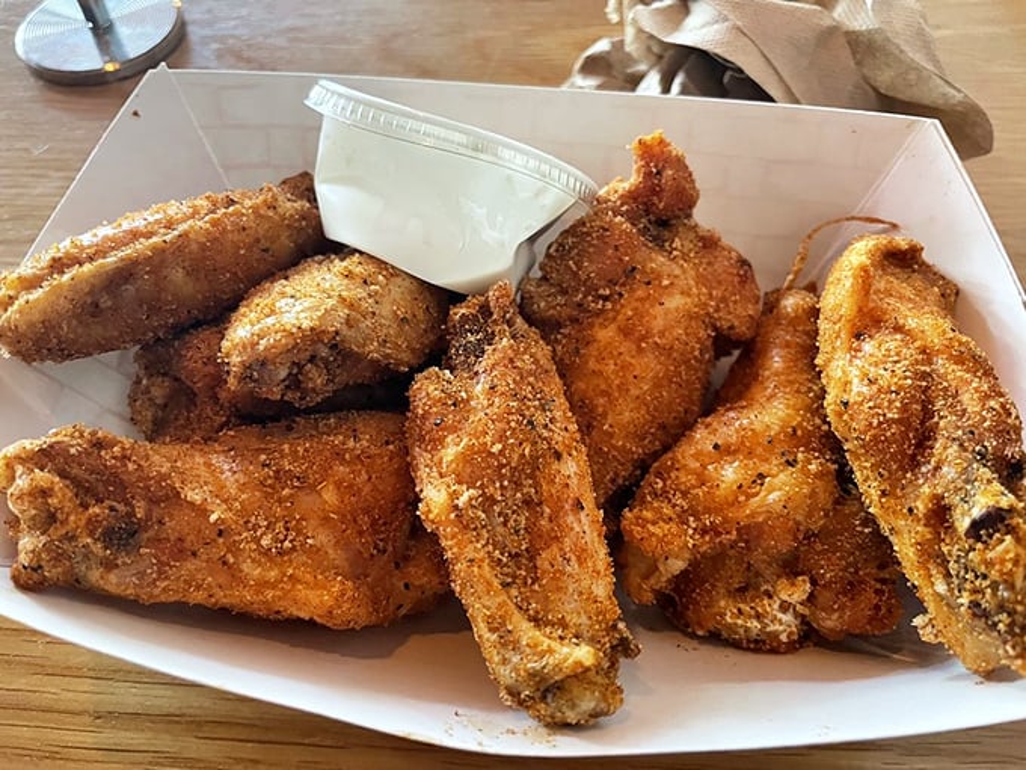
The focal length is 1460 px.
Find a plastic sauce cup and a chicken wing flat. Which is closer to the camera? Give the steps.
Plastic sauce cup: pixel (436, 192), depth ≈ 32.8 cm
Chicken wing flat: pixel (519, 515), depth ≈ 28.7 cm
Depths: 28.7 < 32.8
Answer: chicken wing flat
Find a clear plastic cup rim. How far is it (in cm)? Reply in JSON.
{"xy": [444, 138], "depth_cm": 32.4}
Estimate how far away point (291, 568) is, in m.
0.30
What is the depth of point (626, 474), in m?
0.33
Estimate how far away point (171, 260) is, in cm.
32.0
